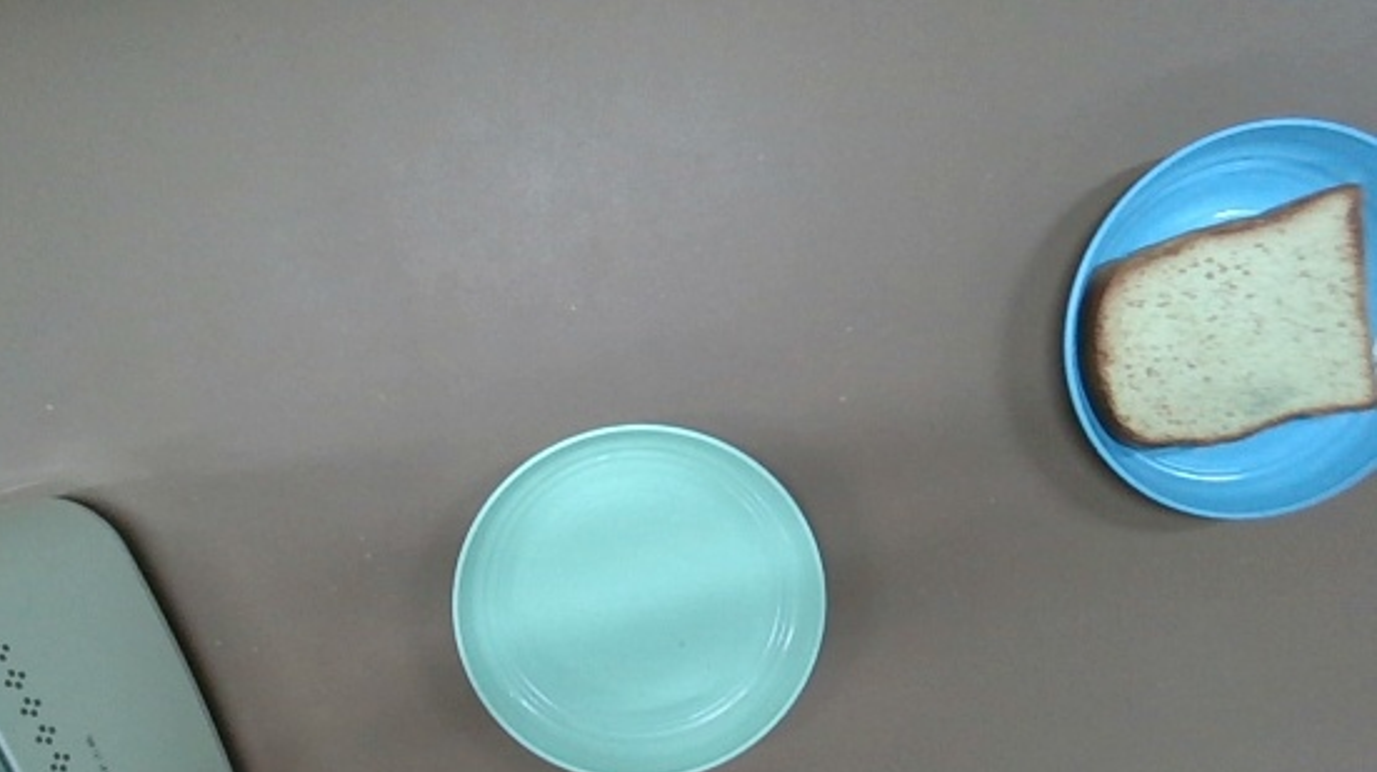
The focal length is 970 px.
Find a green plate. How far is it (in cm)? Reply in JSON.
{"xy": [638, 603], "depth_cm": 53.2}
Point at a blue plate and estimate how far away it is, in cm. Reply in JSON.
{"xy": [1213, 468], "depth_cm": 51.1}
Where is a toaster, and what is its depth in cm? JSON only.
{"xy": [53, 670], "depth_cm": 42.3}
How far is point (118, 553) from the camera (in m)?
0.507
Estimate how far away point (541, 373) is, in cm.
51.2
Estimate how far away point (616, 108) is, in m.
0.485
